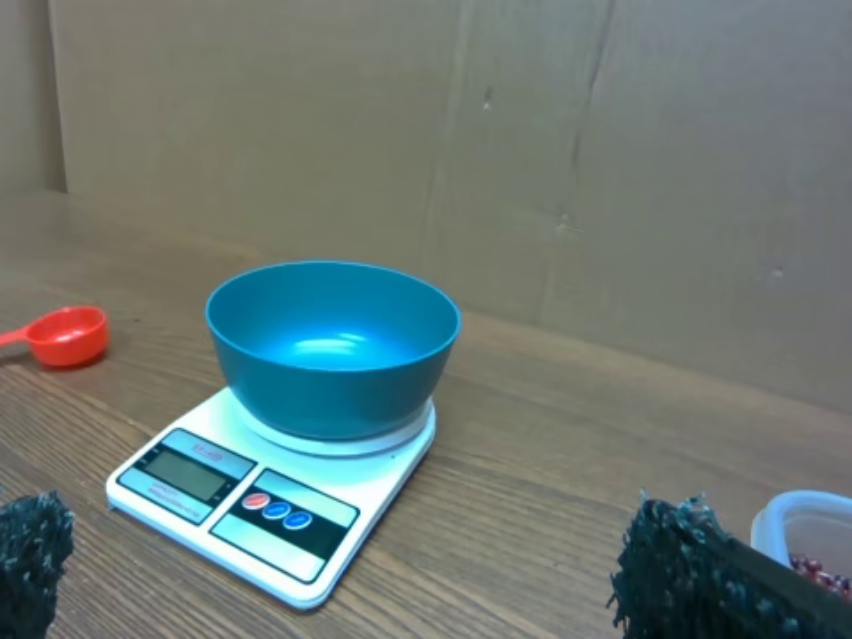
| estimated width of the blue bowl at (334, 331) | 13.6 cm |
